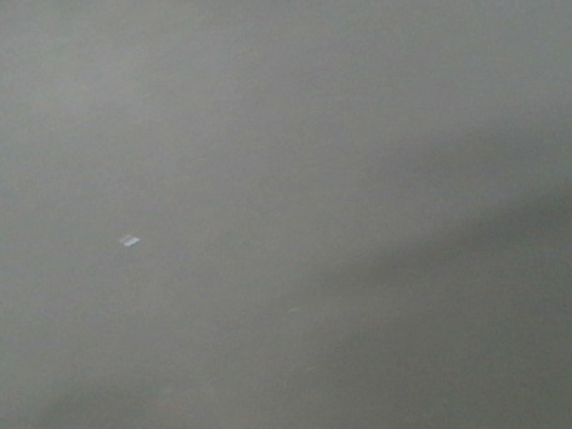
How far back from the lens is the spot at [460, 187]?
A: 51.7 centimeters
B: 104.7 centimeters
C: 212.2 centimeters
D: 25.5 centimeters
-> A: 51.7 centimeters
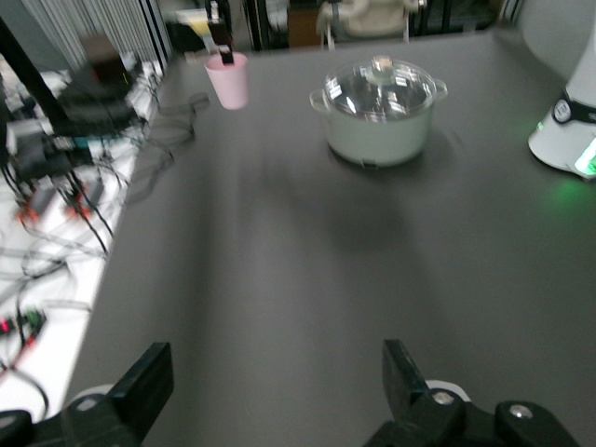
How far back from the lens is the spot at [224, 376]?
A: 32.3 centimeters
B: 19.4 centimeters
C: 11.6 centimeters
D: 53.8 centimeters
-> D: 53.8 centimeters
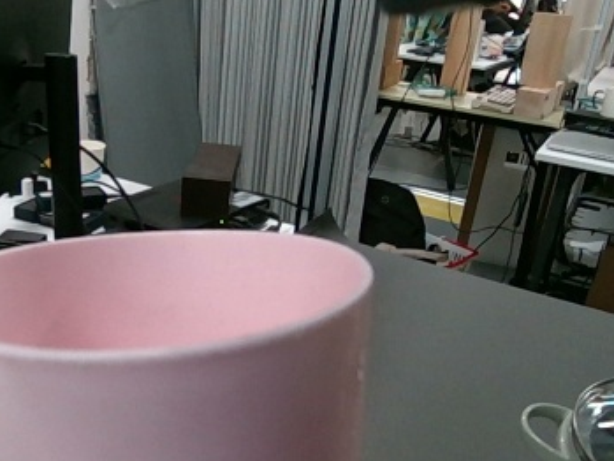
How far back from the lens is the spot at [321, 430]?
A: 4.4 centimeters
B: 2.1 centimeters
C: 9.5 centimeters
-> C: 9.5 centimeters
